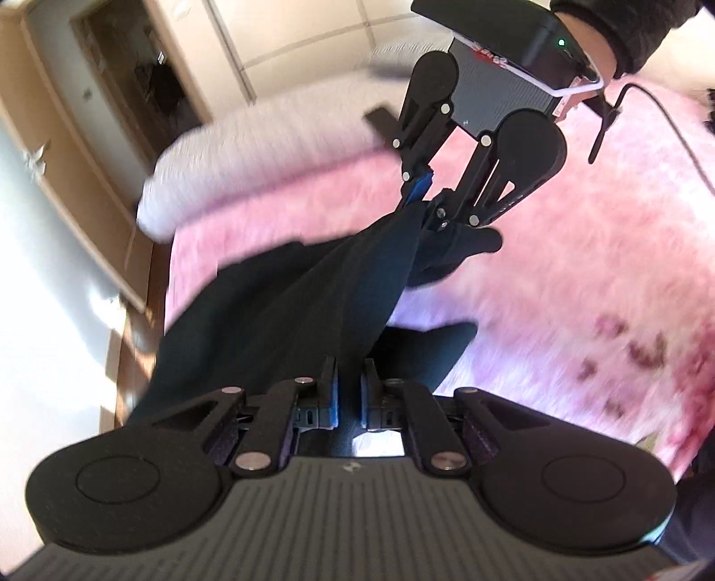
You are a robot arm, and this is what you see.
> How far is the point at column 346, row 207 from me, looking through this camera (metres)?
0.465m
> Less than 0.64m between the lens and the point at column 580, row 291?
yes
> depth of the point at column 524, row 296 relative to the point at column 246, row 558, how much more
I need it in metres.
0.346m
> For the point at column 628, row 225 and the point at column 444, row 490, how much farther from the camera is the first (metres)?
0.346m
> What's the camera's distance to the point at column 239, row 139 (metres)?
0.481m
